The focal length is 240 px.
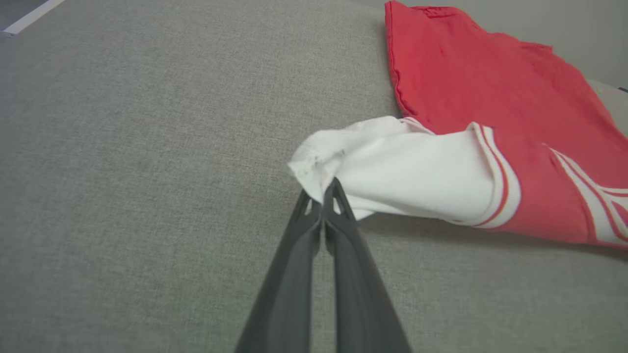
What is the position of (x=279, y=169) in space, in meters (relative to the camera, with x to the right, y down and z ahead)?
(-0.025, 0.001, 0.177)

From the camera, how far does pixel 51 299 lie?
12.2 centimetres

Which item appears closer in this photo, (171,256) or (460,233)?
(171,256)

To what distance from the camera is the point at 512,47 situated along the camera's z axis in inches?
13.59

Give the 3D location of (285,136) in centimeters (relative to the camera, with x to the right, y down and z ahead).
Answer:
(-2.2, -2.5, 19.2)

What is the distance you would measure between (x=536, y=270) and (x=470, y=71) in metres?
0.226

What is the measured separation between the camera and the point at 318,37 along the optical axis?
0.268 meters

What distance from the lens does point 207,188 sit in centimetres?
16.2

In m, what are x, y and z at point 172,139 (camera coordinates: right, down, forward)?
(-0.104, -0.021, 0.175)

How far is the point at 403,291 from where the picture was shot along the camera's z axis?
155 mm

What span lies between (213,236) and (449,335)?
0.164 m

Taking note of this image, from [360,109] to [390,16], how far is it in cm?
15.7

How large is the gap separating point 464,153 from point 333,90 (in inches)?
5.10

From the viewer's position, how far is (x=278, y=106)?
205 millimetres

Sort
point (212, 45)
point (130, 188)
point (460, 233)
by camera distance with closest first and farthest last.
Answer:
point (130, 188) → point (460, 233) → point (212, 45)

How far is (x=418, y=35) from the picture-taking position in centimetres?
29.3

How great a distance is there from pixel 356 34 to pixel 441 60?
0.353 feet

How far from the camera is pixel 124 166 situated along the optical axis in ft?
0.524

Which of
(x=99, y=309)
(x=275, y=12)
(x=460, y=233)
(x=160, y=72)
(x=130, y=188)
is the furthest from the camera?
(x=275, y=12)

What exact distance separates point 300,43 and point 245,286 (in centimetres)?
23.5

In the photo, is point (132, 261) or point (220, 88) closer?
point (132, 261)

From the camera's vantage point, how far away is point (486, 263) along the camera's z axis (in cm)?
17.2
